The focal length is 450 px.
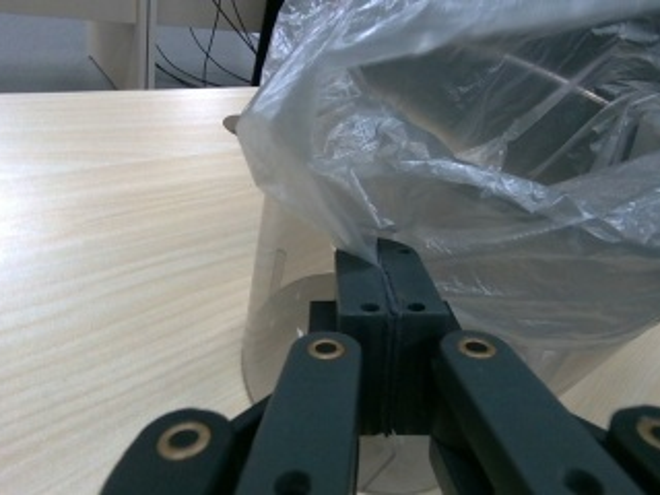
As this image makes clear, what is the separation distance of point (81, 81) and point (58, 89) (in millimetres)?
119

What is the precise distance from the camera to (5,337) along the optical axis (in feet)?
0.681

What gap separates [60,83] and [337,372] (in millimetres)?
2016

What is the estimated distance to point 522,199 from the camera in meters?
0.106

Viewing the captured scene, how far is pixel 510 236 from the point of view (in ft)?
0.359

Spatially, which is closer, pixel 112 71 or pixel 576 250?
pixel 576 250

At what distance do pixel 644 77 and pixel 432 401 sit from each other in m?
0.166

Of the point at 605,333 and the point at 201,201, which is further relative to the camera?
the point at 201,201

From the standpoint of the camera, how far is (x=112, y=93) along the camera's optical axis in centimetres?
40.7

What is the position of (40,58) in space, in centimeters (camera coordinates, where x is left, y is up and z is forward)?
(115.9, 75.6, 178.6)

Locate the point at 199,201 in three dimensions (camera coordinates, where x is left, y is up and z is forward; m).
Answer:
(0.094, 0.034, 0.324)

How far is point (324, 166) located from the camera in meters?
0.102

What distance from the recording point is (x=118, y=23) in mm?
1586

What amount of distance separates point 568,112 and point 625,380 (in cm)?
22.5

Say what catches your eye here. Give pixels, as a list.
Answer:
- container wall (277, 300)

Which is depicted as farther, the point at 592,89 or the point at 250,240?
the point at 250,240

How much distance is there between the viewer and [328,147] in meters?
0.105

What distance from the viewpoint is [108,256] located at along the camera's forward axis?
260mm
